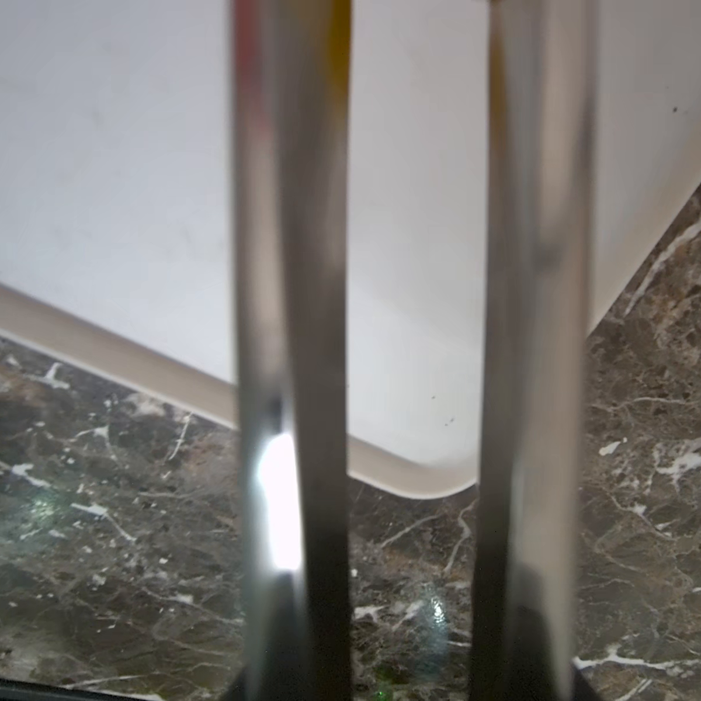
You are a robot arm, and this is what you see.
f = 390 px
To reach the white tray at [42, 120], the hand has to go left.
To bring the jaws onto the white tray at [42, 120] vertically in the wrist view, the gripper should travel 93 millimetres up.
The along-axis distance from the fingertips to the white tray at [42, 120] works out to 74 millimetres.
